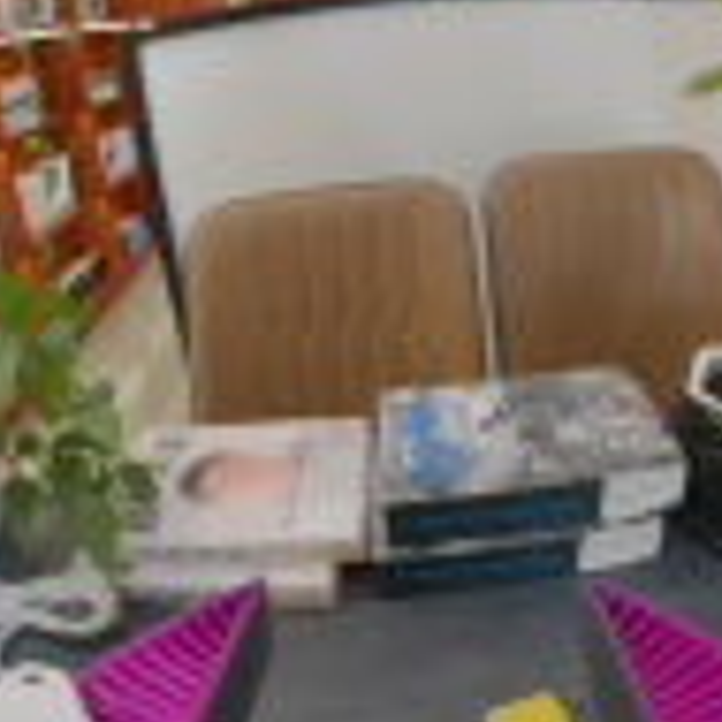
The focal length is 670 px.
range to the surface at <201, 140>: 1.39 metres
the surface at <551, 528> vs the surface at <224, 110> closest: The surface at <551, 528>
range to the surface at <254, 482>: 0.51 metres
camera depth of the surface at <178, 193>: 1.45 metres
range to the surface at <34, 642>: 0.43 metres
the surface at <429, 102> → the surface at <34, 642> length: 1.25 metres
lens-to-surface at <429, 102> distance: 1.34 metres
